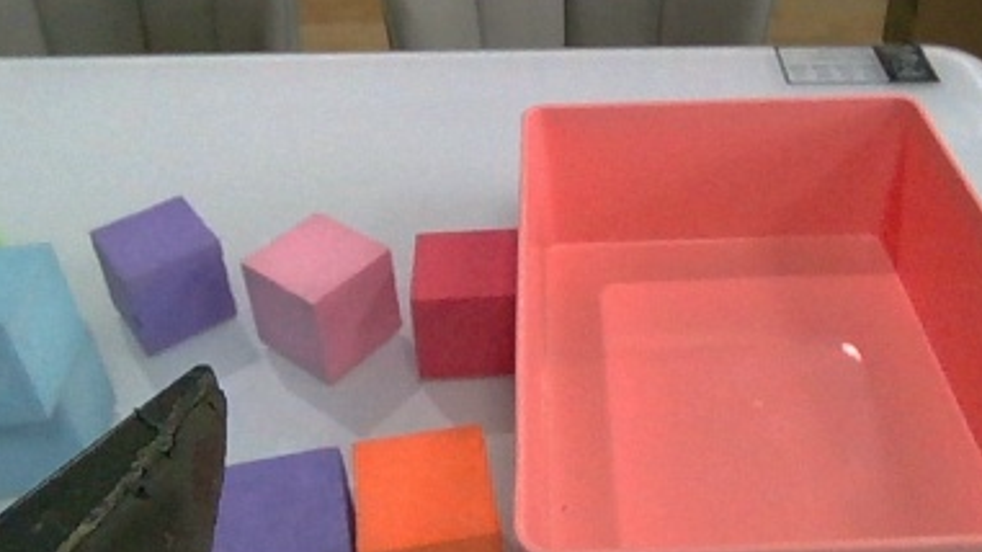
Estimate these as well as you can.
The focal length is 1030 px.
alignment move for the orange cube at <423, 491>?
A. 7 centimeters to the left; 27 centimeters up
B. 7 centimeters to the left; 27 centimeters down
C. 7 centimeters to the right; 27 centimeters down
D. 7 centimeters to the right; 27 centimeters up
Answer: B
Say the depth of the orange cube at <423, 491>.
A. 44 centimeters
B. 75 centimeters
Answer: A
